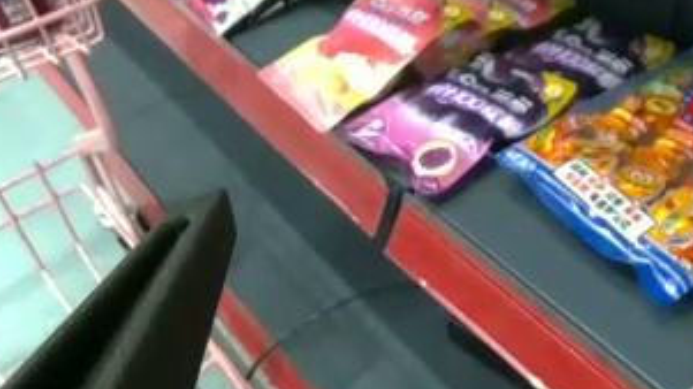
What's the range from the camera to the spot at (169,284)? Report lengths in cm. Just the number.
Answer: 10.6
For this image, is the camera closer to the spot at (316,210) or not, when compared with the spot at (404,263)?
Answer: no
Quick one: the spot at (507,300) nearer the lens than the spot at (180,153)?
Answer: yes
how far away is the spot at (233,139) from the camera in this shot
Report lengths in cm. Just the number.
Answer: 123.8
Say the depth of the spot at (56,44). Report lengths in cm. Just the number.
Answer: 49.9
